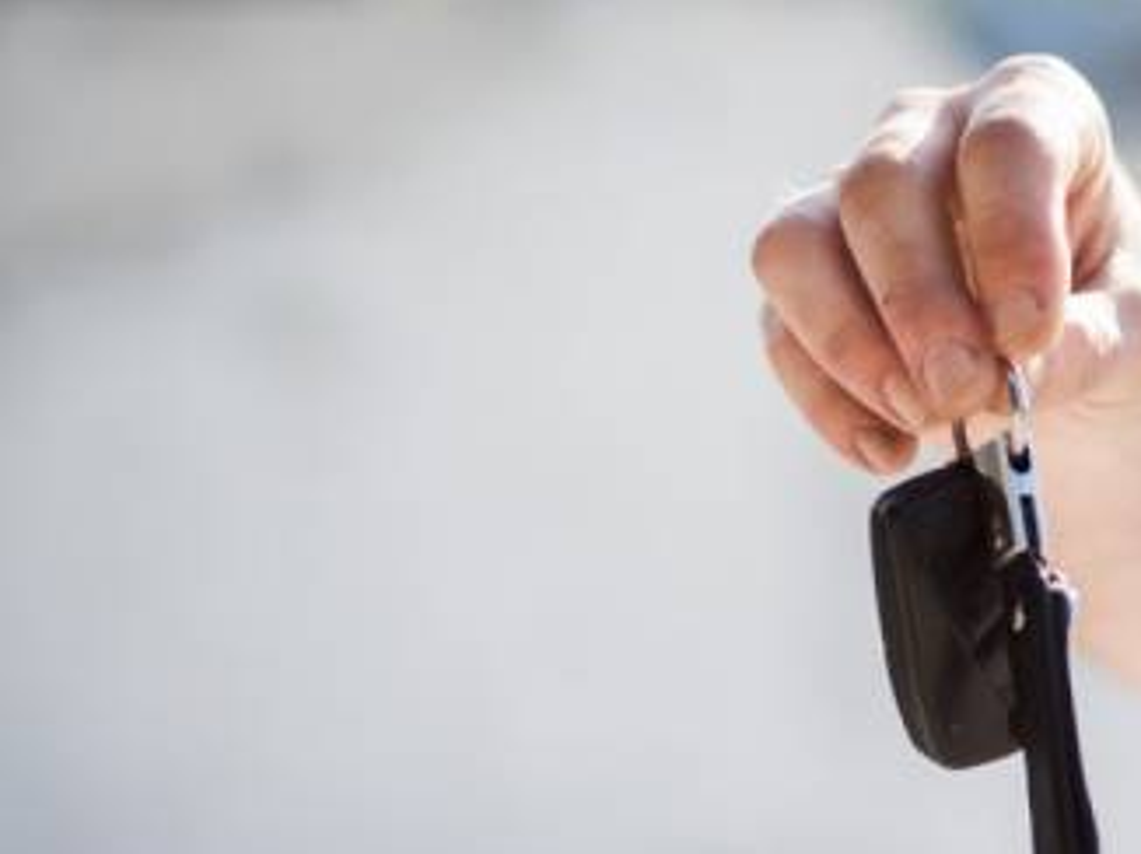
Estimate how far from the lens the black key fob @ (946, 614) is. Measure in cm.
88.3 centimeters
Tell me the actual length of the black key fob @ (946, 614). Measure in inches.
2.6 inches
